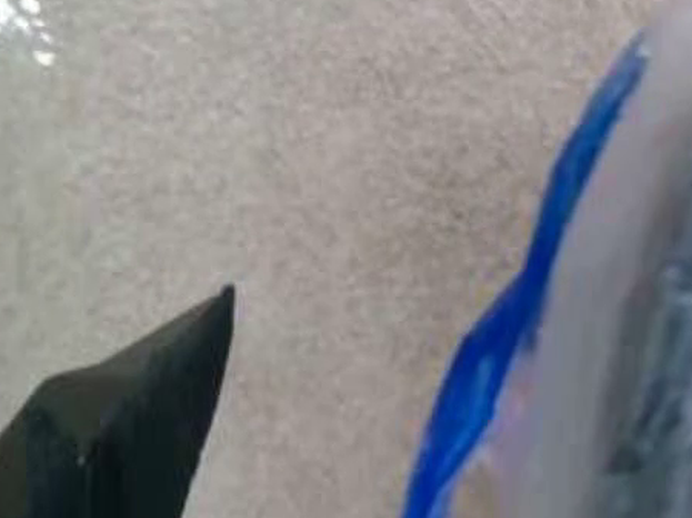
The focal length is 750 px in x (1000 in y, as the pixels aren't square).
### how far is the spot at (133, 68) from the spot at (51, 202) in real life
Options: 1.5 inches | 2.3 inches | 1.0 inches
2.3 inches

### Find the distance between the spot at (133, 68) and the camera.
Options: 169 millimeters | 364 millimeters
364 millimeters

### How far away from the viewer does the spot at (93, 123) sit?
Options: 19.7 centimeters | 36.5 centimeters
36.5 centimeters

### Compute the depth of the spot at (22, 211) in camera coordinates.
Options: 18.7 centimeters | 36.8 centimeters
36.8 centimeters

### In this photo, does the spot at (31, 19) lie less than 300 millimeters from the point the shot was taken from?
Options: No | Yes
No

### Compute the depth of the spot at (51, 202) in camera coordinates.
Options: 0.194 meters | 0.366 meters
0.366 meters

